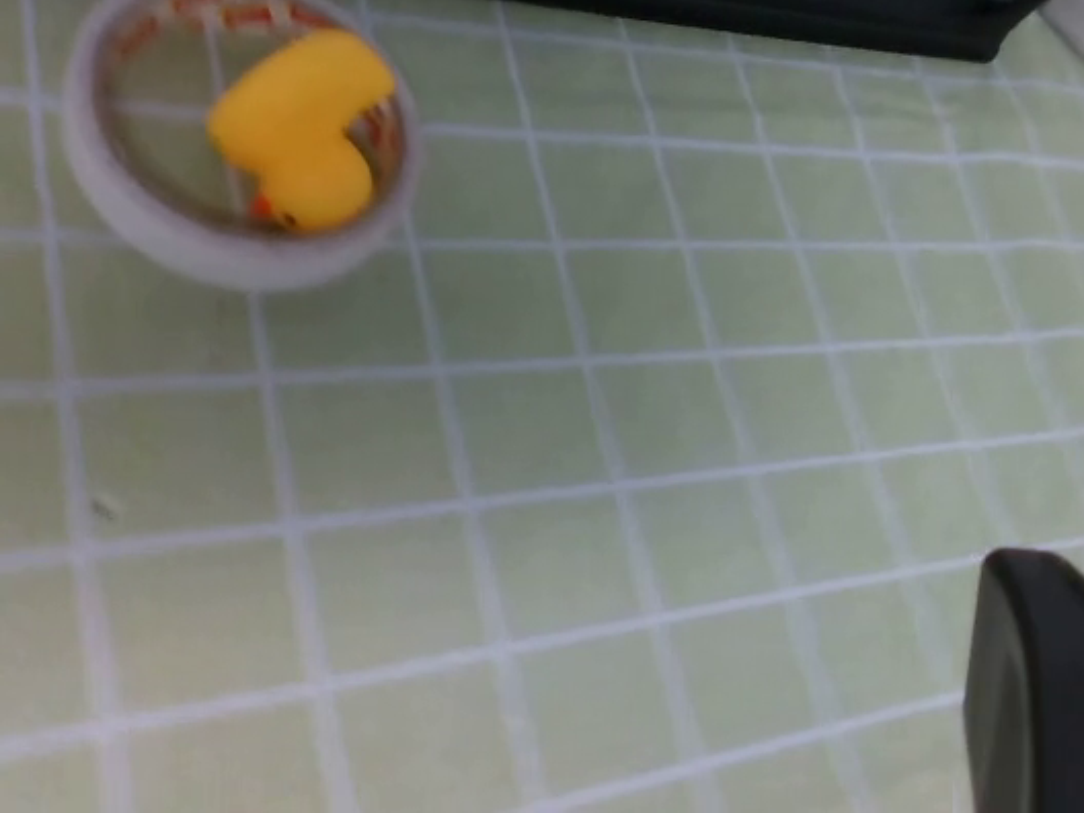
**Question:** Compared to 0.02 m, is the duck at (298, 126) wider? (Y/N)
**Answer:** Y.

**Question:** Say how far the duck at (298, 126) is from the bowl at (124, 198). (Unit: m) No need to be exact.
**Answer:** 0.05 m.

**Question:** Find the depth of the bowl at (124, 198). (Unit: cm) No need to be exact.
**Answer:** 32 cm.

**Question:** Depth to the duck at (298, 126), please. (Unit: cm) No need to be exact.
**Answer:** 33 cm.

